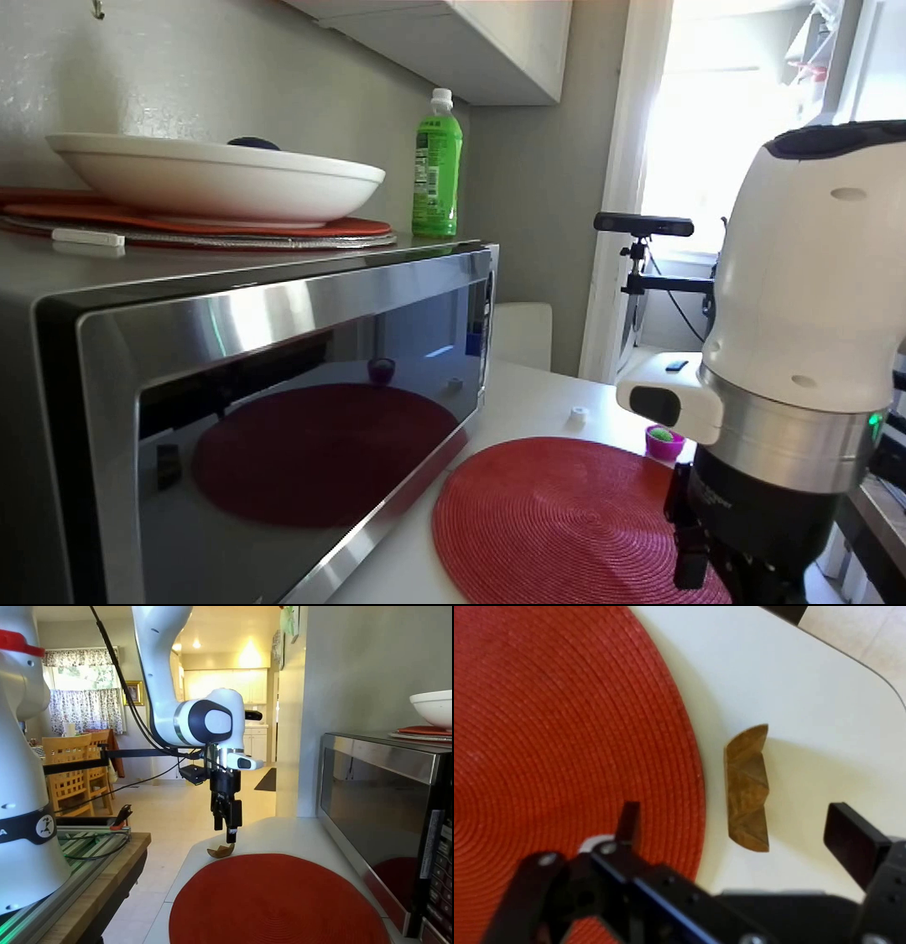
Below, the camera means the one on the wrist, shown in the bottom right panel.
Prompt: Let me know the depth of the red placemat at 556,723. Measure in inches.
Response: Roughly 8.4 inches

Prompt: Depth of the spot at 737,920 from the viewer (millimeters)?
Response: Roughly 75 millimeters

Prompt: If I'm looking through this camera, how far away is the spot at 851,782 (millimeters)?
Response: Roughly 212 millimeters

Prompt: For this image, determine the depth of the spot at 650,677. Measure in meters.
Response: Roughly 0.202 meters

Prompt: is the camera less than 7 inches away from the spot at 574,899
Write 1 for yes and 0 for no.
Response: 1

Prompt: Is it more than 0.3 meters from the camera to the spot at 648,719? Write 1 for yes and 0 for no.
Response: 0

